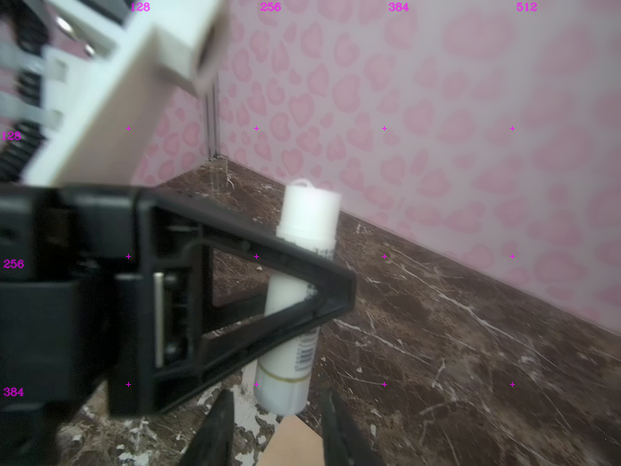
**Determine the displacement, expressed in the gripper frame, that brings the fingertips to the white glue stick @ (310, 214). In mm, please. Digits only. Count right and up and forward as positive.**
(15, 48, 33)

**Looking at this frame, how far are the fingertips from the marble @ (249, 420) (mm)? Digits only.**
275

